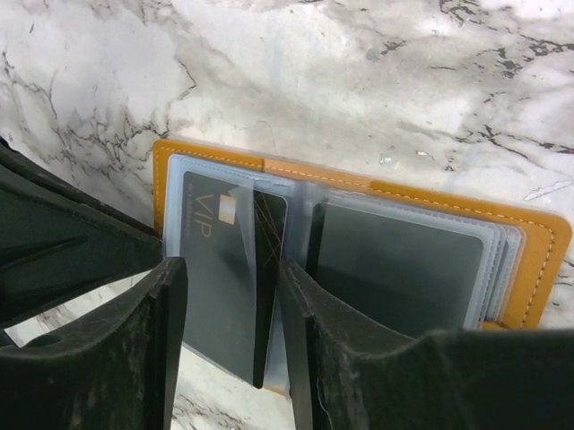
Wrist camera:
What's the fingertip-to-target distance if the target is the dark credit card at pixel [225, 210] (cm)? 2.5
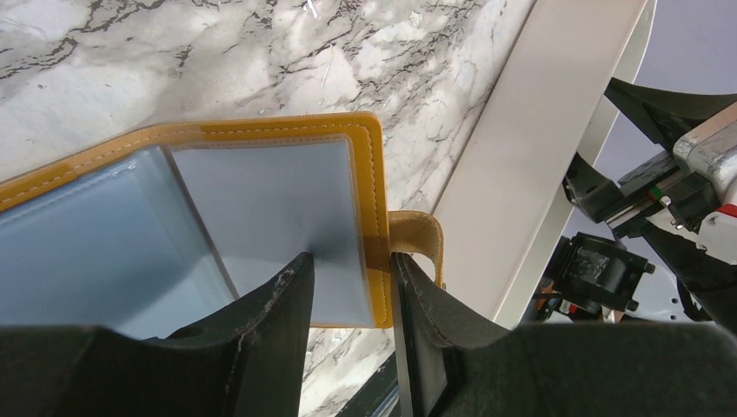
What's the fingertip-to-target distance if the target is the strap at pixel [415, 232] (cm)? 2.7
